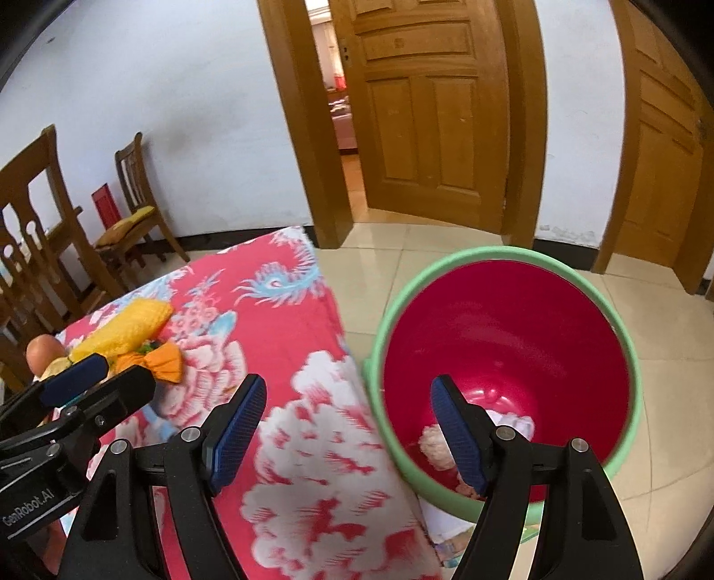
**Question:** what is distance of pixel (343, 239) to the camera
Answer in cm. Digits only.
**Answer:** 136.0

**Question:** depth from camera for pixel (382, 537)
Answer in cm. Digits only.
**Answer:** 10.0

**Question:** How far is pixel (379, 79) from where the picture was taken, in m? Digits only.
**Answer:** 0.975

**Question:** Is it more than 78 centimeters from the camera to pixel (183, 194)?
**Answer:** yes

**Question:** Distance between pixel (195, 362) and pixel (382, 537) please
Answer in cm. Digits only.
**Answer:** 19.3

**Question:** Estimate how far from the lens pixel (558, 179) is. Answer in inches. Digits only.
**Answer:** 28.8

